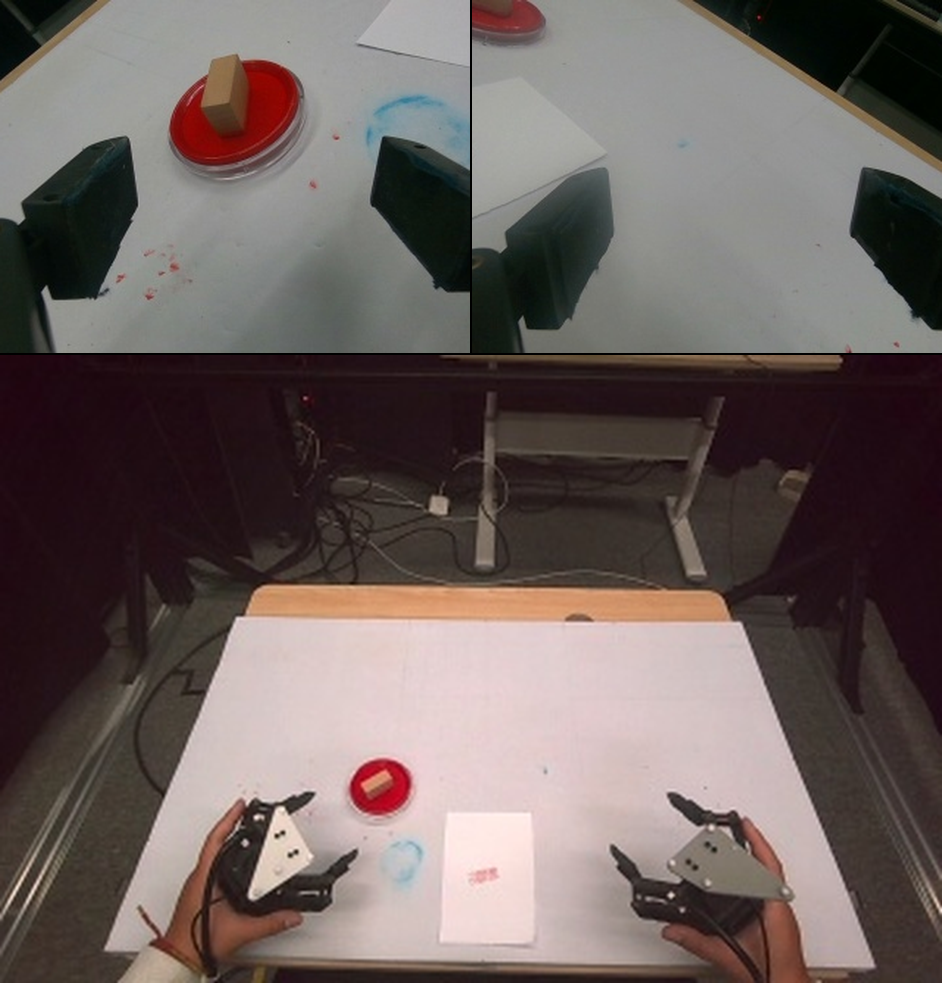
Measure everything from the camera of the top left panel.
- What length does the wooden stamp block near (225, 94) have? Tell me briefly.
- around 4.1 centimeters
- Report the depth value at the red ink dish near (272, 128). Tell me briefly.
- It's about 15.9 centimeters away.
